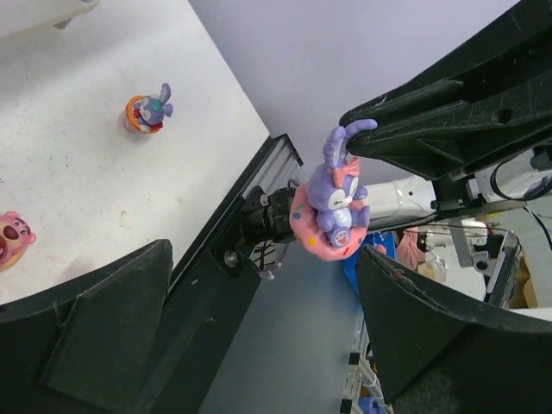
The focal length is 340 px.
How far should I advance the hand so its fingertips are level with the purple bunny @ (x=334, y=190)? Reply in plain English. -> The purple bunny @ (x=334, y=190) is 58 millimeters ahead.
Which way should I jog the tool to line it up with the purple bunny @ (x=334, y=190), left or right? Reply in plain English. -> right
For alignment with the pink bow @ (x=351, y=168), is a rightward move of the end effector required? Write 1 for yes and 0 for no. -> 1
